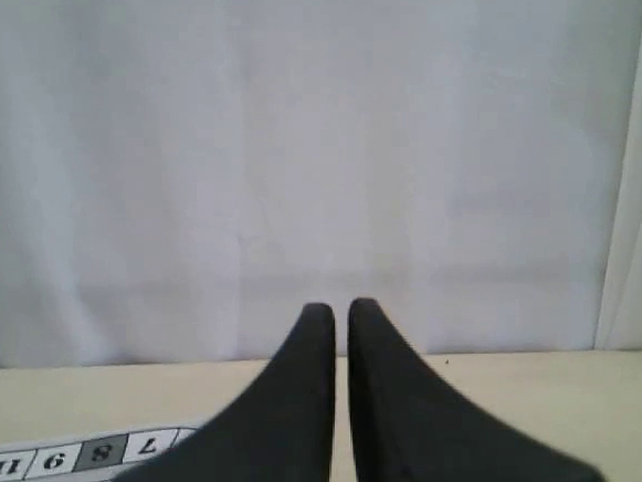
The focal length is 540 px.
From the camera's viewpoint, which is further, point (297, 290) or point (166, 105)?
point (297, 290)

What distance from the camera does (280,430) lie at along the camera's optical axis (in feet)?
0.22

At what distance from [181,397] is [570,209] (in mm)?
533

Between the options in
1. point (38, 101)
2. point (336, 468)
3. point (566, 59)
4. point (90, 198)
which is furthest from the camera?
point (90, 198)

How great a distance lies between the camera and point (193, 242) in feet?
2.35

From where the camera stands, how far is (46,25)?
62.8 cm

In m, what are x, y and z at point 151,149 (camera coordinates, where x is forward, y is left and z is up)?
(0.676, 0.211, 0.114)

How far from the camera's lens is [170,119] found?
0.66m

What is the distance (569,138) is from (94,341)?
678mm

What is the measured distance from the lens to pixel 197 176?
68.6cm

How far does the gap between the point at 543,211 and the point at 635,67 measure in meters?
0.19

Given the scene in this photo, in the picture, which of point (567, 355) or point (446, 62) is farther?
point (567, 355)

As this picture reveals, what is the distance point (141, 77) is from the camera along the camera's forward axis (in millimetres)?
645

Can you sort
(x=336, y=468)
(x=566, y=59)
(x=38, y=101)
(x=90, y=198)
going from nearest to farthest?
(x=336, y=468), (x=566, y=59), (x=38, y=101), (x=90, y=198)

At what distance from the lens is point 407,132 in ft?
2.15

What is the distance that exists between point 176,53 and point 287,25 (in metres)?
0.14

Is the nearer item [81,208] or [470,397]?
[470,397]

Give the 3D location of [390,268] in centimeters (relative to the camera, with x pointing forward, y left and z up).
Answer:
(71.6, -9.1, -3.5)

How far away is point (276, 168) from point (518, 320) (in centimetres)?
37.5

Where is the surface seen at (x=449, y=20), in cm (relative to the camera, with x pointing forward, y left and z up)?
(60.9, -14.5, 25.0)

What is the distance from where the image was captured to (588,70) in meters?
0.62

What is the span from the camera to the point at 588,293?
2.334 feet

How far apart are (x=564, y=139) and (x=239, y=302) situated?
459 millimetres
